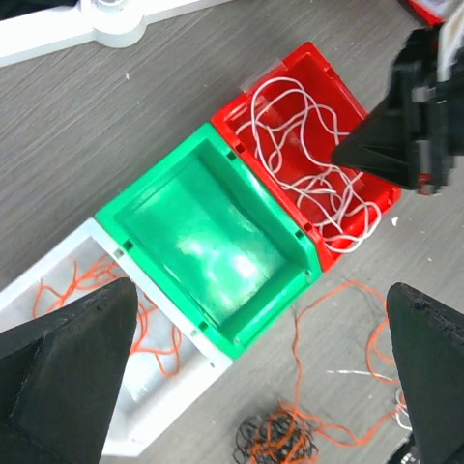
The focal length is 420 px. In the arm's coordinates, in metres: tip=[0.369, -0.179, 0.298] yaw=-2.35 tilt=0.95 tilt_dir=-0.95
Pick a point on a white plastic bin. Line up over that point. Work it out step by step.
White plastic bin: pixel (162, 389)
Going straight down, the gripper lands at: (200, 269)
Error right in the image ≈ -0.036 m
Error up in the image ≈ -0.114 m
Image right, in the arm's axes = (cos(yaw), sin(yaw)) = (cos(-2.35), sin(-2.35)) = (-0.703, -0.711)
Image up, in the arm's axes = (-sin(yaw), cos(yaw)) = (0.711, -0.703)
Move = error right × image right + error up × image up = -0.036 × (-0.703, -0.711) + (-0.114) × (0.711, -0.703) = (-0.056, 0.106) m
Goal = tip + move = (0.369, -0.179) + (-0.056, 0.106) = (0.313, -0.073) m
Distance to move = √((-0.056)² + 0.106²) = 0.120 m
Lined up before the move (within 0.02 m)? 0.120 ≥ 0.02, so no
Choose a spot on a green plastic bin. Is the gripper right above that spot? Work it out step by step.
Green plastic bin: pixel (196, 221)
Going straight down, the gripper lands at: (200, 269)
Error right in the image ≈ -0.005 m
Error up in the image ≈ 0.047 m
Image right, in the arm's axes = (cos(yaw), sin(yaw)) = (cos(-2.35), sin(-2.35)) = (-0.703, -0.711)
Image up, in the arm's axes = (-sin(yaw), cos(yaw)) = (0.711, -0.703)
Move = error right × image right + error up × image up = -0.005 × (-0.703, -0.711) + 0.047 × (0.711, -0.703) = (0.037, -0.029) m
Goal = tip + move = (0.369, -0.179) + (0.037, -0.029) = (0.406, -0.208) m
Distance to move = √(0.037² + (-0.029)²) = 0.047 m
Lined up (within 0.02 m)? 0.047 ≥ 0.02, so no
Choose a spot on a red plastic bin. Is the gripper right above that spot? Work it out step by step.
Red plastic bin: pixel (304, 67)
Going straight down, the gripper lands at: (200, 269)
Error right in the image ≈ 0.086 m
Error up in the image ≈ 0.185 m
Image right, in the arm's axes = (cos(yaw), sin(yaw)) = (cos(-2.35), sin(-2.35)) = (-0.703, -0.711)
Image up, in the arm's axes = (-sin(yaw), cos(yaw)) = (0.711, -0.703)
Move = error right × image right + error up × image up = 0.086 × (-0.703, -0.711) + 0.185 × (0.711, -0.703) = (0.071, -0.191) m
Goal = tip + move = (0.369, -0.179) + (0.071, -0.191) = (0.440, -0.370) m
Distance to move = √(0.071² + (-0.191)²) = 0.204 m
Lined up (within 0.02 m)? 0.204 ≥ 0.02, so no
